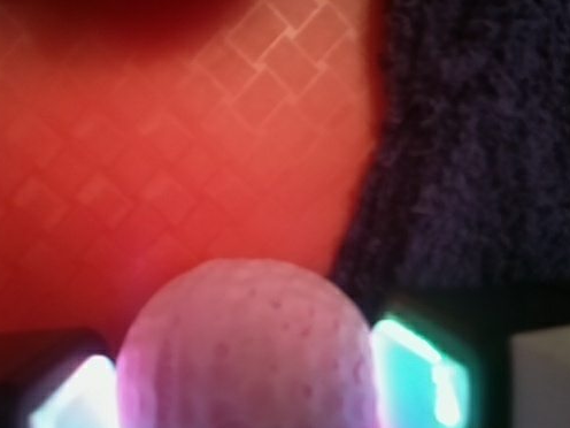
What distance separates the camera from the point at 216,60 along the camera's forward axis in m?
0.064

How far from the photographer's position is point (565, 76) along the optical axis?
70mm

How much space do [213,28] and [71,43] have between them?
2.4 centimetres

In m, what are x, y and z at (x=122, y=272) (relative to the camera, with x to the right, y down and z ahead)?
(-0.029, 0.010, 0.065)

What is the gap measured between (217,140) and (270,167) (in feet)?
0.034

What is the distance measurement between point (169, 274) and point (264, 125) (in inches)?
1.25

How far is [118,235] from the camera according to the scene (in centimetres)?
6.4

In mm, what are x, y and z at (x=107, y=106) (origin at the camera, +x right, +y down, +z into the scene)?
(-30, -18, 61)

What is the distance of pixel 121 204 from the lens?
0.063 m

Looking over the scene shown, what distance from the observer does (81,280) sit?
0.064 m

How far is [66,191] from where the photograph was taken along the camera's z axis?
61 mm

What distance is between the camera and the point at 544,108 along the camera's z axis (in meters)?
0.070

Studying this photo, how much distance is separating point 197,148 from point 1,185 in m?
0.034

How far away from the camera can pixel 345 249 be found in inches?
2.86

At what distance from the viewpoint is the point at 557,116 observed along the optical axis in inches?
2.78

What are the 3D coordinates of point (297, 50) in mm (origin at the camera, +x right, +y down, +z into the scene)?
(2, -29, 66)

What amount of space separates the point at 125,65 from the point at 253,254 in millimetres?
40

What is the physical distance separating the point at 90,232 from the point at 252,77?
0.129 ft
